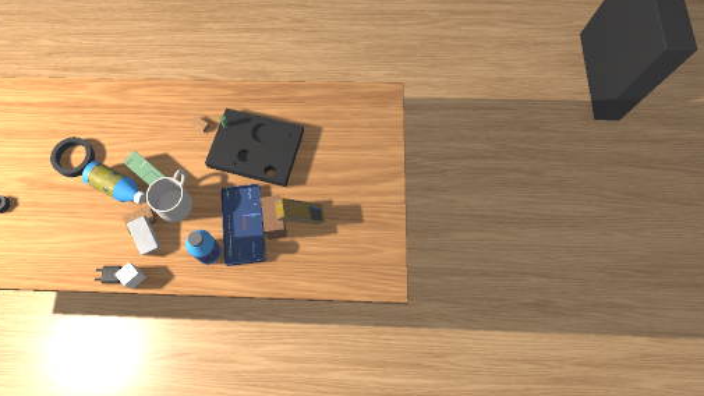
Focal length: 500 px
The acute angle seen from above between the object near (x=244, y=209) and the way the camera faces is 13 degrees.
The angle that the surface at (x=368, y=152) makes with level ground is 0 degrees.
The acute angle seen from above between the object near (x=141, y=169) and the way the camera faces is 56 degrees.
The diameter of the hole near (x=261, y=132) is 2 inches.
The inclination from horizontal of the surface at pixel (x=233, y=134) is 1 degree.
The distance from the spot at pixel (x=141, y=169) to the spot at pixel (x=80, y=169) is 6 inches.
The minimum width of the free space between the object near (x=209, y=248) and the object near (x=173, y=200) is 3 inches.
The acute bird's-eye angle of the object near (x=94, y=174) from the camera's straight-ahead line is 68 degrees.
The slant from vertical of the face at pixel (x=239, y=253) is 89 degrees.
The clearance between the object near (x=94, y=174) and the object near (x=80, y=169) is 1 inch.
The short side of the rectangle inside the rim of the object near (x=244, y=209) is 4 inches.
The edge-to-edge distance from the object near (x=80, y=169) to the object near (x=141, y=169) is 4 inches.
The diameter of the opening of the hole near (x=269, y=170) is 1 inch.
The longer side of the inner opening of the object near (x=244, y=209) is 7 inches.
